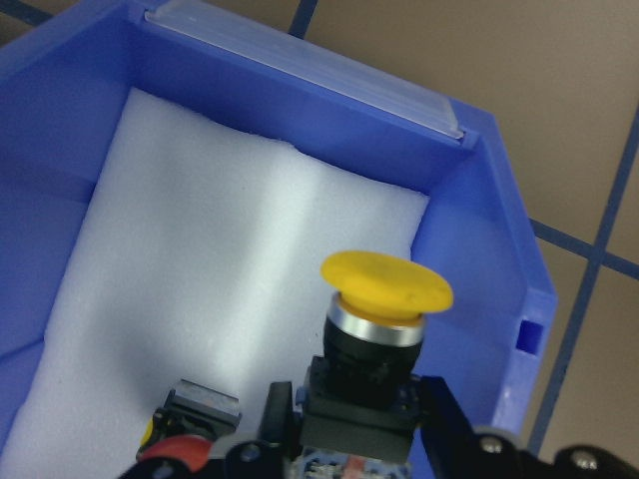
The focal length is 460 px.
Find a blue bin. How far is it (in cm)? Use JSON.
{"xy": [258, 80], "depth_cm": 21.7}
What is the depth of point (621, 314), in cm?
31.3
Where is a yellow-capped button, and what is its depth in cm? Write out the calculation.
Position in the image: (386, 288)
Edges: (321, 272), (449, 307)
Size in the image = sqrt((449 - 321)^2 + (307 - 272)^2) = 133 px
Actual size ≈ 3.9 cm
Depth = focal length * actual size / size in the image = 460 * 3.9 / 133 = 13.5 cm
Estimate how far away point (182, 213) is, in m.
0.246
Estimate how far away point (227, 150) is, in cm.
24.9
